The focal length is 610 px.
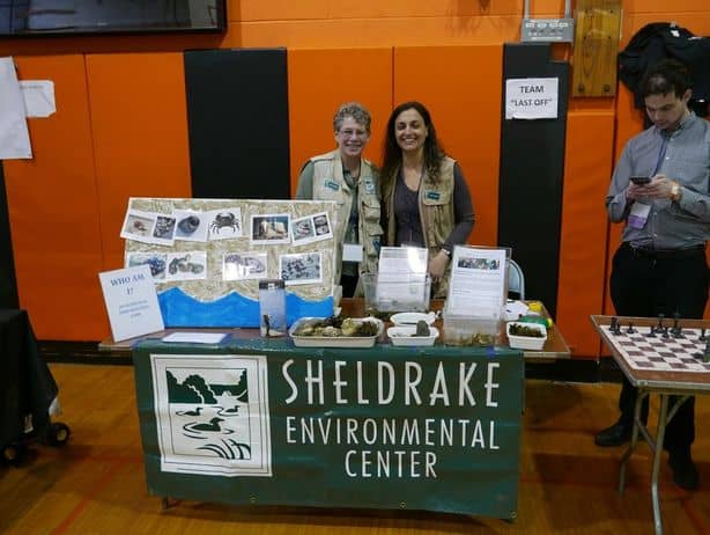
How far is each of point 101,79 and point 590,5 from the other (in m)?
2.64

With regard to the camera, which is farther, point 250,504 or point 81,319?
point 81,319

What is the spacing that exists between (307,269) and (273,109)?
149 cm

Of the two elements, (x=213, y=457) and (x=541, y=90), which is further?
(x=541, y=90)

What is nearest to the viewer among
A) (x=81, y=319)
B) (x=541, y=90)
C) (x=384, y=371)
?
(x=384, y=371)

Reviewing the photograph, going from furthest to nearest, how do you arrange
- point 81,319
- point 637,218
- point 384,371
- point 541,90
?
point 81,319 → point 541,90 → point 637,218 → point 384,371

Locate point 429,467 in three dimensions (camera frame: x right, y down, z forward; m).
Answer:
(0.25, 0.67, 2.05)

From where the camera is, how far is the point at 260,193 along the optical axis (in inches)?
136

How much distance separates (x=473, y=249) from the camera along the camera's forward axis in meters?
2.17

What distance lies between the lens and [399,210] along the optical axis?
8.55 feet

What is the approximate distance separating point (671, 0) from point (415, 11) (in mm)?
1268

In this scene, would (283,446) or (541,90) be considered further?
(541,90)

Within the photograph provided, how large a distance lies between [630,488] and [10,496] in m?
2.44

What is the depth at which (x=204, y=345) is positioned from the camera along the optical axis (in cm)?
202

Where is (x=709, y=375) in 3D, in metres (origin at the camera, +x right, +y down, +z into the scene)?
(1.02, 0.31, 1.77)

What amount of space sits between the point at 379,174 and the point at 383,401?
1.05 m

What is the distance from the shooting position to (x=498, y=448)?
2012mm

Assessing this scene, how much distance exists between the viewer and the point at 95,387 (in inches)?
137

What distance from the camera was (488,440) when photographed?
2.01 meters

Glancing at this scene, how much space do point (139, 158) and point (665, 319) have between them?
9.25 ft

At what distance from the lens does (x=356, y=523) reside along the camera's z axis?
7.20ft

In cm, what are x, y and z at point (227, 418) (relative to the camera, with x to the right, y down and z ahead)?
(-43, 51, 208)

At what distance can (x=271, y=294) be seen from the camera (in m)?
2.09
